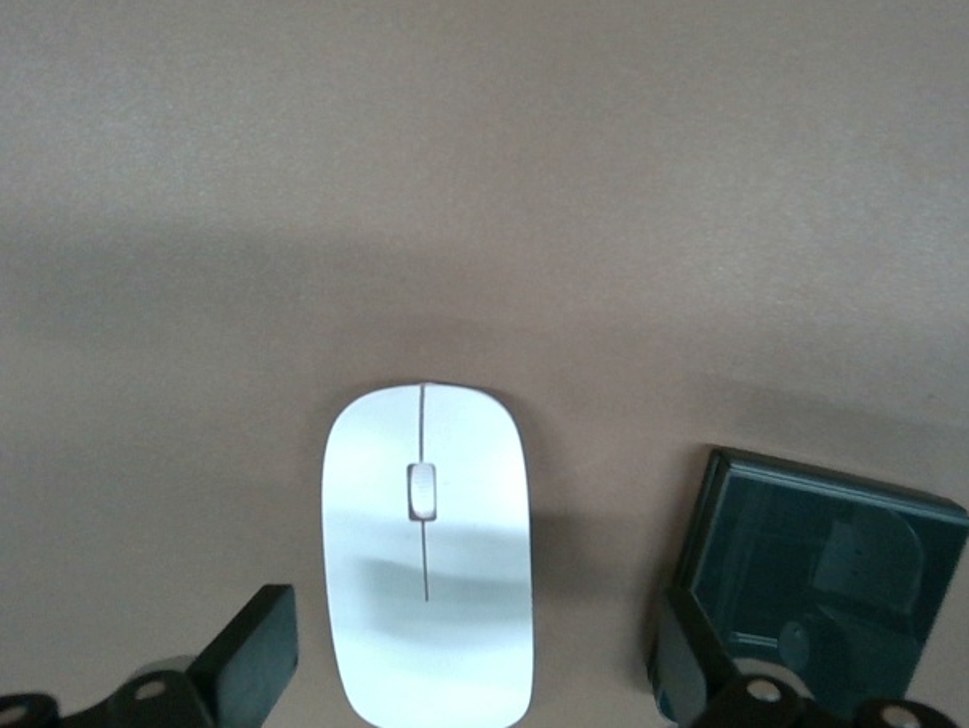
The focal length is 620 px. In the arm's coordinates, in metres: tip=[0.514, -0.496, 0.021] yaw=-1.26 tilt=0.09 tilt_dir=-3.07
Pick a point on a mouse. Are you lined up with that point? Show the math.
Mouse: at (427, 573)
Where the gripper would land: (477, 623)
Error right in the picture ≈ -0.012 m
Error up in the picture ≈ 0.014 m
Picture right, in the arm's axes = (cos(yaw), sin(yaw)) = (cos(-1.26), sin(-1.26)) = (0.306, -0.952)
Picture up, in the arm's axes = (-sin(yaw), cos(yaw)) = (0.952, 0.306)
Move = error right × picture right + error up × picture up = -0.012 × (0.306, -0.952) + 0.014 × (0.952, 0.306) = (0.010, 0.016) m
Target = tip + move = (0.514, -0.496) + (0.010, 0.016) = (0.524, -0.480) m
Distance to move = √(0.010² + 0.016²) = 0.019 m
Lined up (within 0.02 m)? 0.019 < 0.02, so yes
